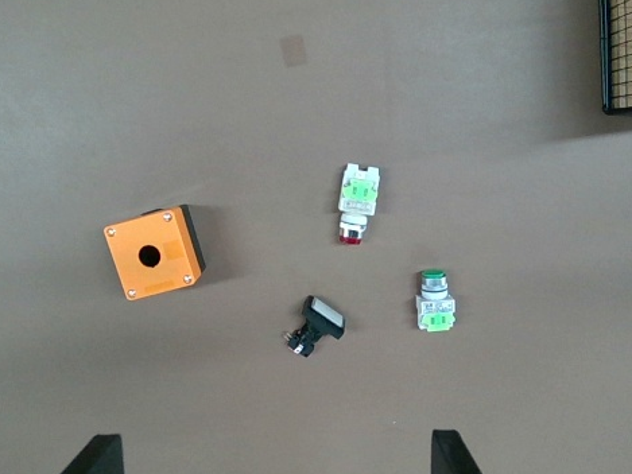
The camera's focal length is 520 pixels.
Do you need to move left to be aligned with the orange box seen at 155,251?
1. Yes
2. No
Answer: 1
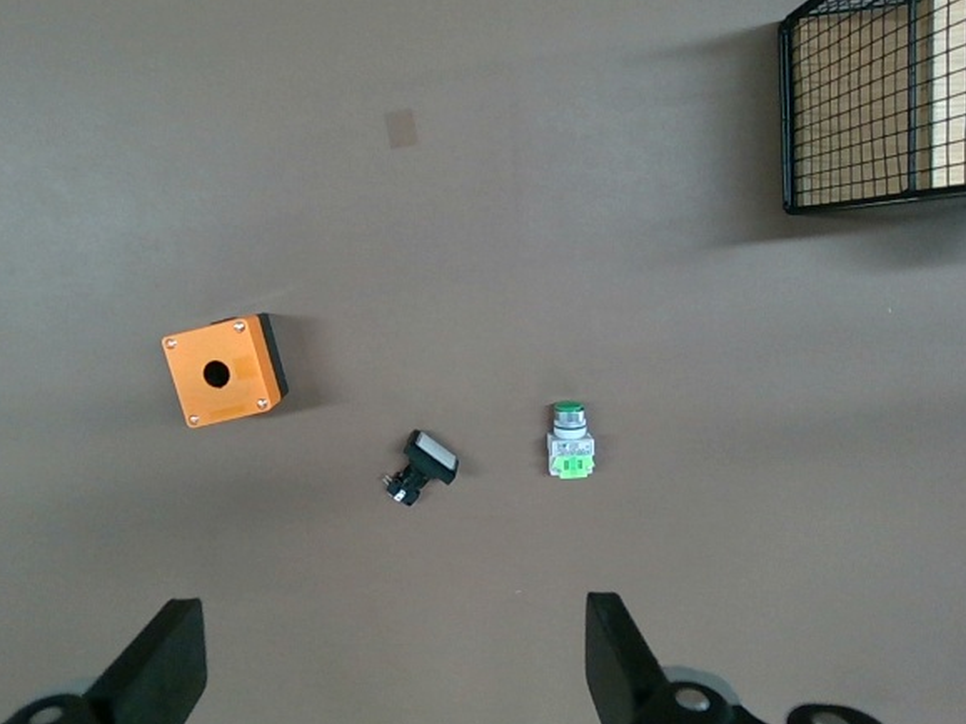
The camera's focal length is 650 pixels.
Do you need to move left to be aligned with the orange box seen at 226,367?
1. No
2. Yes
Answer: 2
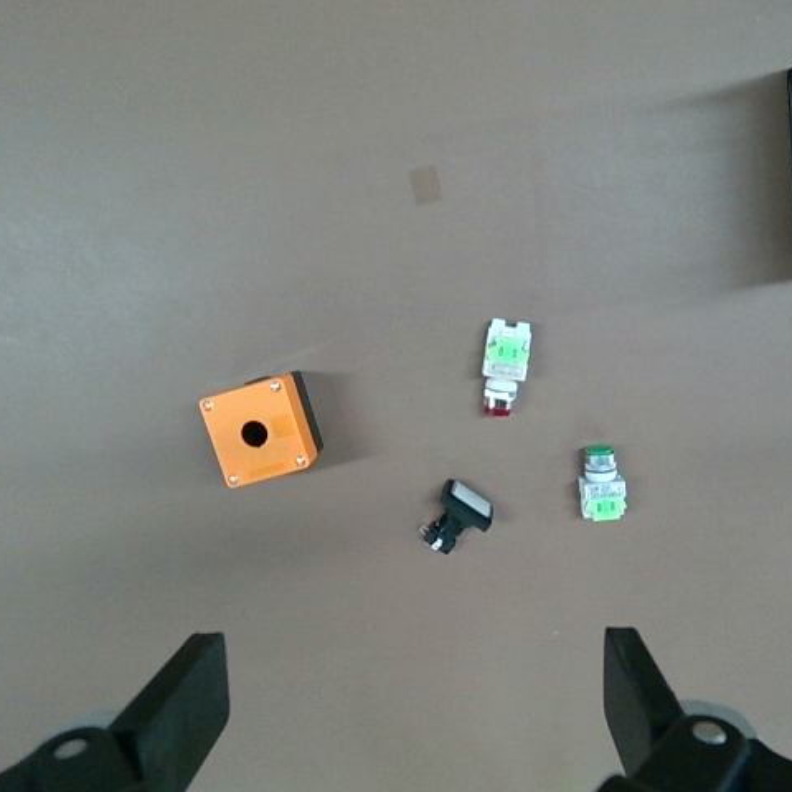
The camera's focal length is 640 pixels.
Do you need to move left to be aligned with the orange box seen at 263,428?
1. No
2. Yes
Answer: 2
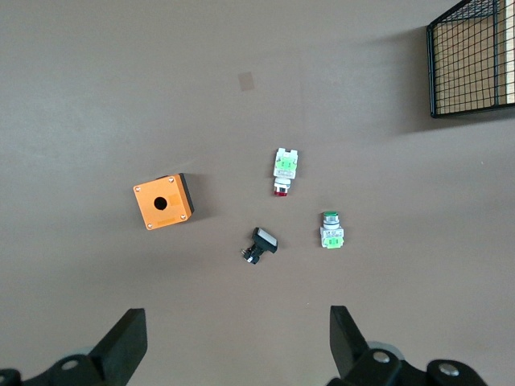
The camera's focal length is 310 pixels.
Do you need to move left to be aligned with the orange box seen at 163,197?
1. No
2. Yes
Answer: 2
